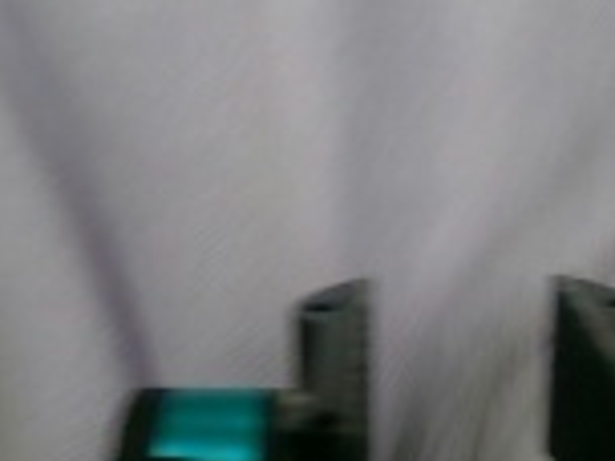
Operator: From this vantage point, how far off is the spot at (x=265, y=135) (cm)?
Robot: 15.5
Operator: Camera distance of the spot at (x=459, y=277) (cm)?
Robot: 12.9
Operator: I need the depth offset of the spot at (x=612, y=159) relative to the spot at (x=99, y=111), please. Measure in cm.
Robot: -2.8
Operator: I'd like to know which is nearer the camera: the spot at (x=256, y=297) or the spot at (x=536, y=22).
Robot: spot at (x=256, y=297)
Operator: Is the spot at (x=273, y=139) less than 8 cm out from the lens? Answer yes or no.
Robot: no
